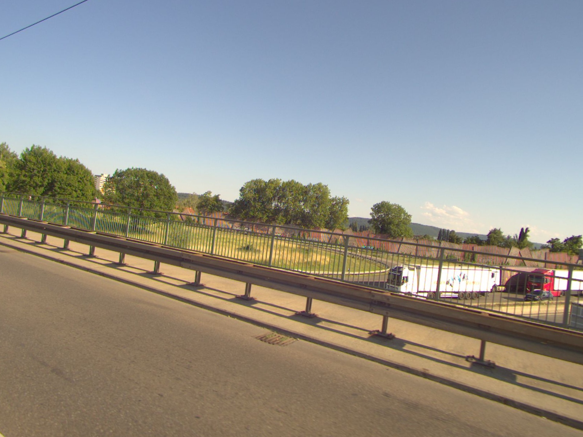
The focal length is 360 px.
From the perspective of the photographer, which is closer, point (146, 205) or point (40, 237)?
point (40, 237)

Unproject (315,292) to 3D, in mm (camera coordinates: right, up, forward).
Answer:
(363, -1128, 5685)

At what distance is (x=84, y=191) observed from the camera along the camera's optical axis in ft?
253

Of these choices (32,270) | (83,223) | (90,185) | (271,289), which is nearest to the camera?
(271,289)

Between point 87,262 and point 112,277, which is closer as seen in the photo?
point 112,277

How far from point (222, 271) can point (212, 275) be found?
213 mm

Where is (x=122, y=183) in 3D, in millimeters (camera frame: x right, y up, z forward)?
(-37741, 7492, 79794)

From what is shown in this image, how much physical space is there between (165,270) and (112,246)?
4.37 feet

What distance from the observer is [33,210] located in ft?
60.4

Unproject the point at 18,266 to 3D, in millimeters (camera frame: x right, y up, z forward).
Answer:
(-5964, -1002, 7780)

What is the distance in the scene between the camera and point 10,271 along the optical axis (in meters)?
7.15

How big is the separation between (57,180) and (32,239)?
72216 millimetres

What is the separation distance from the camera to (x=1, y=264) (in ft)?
25.4

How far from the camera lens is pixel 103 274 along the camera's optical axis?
772 cm

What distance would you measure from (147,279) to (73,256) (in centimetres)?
323

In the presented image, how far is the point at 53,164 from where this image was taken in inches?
2818

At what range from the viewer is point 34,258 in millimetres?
8997

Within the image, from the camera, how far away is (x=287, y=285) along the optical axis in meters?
6.00

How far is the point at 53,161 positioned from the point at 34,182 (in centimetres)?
564

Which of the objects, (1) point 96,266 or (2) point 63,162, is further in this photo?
(2) point 63,162

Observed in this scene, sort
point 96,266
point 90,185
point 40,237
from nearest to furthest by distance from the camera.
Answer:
point 96,266 → point 40,237 → point 90,185

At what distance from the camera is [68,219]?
1665 cm

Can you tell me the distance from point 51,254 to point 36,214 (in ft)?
36.2
